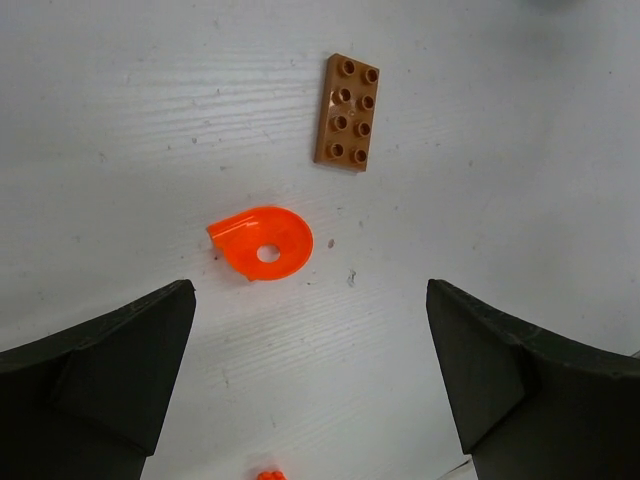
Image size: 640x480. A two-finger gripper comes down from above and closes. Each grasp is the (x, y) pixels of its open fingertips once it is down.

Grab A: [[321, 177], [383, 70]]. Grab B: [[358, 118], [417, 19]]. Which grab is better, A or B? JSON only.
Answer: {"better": "A", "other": "finger_hits_object"}

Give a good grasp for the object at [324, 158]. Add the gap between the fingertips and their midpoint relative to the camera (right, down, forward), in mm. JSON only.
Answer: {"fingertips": [[303, 104], [382, 127]], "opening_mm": 55, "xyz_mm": [14, -78, 236]}

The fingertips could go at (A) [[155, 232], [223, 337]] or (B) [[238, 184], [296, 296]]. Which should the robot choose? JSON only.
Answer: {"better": "B", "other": "misses"}

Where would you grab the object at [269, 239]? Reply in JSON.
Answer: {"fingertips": [[244, 203], [284, 284]]}

